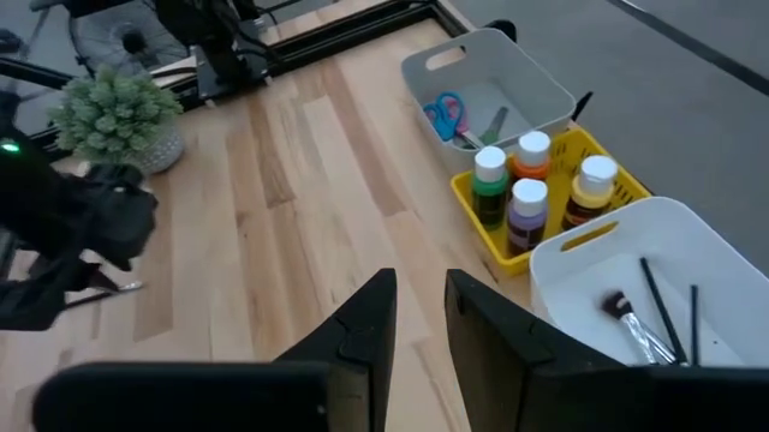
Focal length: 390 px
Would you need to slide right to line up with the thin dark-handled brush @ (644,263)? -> Yes
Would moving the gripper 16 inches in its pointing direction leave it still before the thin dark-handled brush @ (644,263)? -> No
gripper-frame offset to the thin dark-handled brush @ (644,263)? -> Right: 9.3 inches, down: 4.5 inches, forward: 9.2 inches
